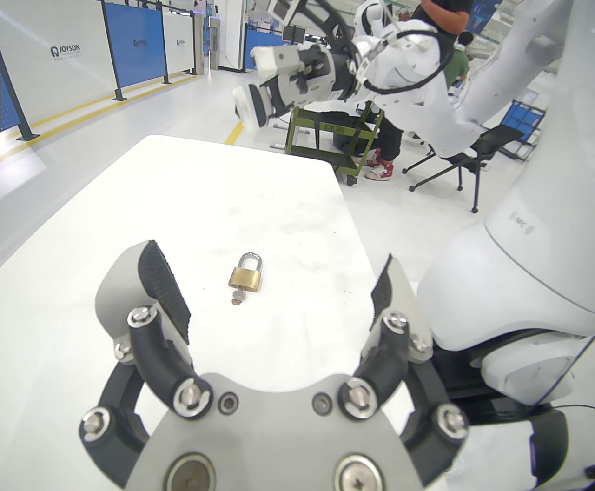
The brass padlock is roughly 1.6 inches across.
The range from the camera to the brass padlock is 13.3 inches.
